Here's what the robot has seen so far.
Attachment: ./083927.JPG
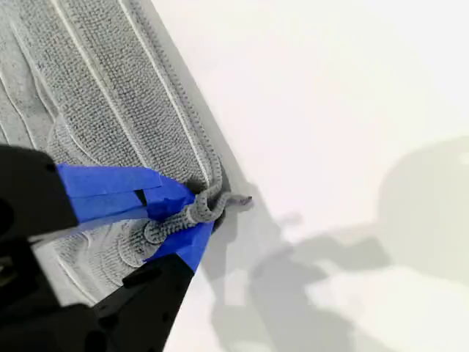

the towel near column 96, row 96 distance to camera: 14.2cm.
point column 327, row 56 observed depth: 11.9cm.
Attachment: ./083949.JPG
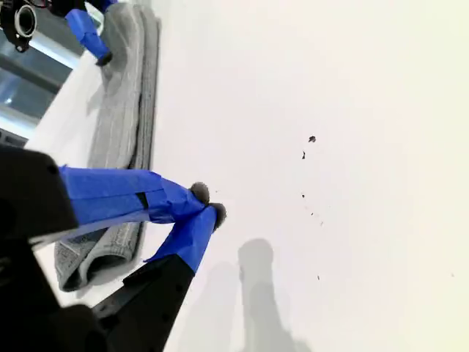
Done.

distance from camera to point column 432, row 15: 13.5cm.
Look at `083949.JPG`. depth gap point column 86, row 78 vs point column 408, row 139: 37.4cm.
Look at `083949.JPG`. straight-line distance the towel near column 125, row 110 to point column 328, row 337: 25.8cm.
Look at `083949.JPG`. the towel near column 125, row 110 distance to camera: 30.4cm.
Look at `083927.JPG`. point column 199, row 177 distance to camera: 14.0cm.
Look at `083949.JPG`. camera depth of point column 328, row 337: 11.8cm.
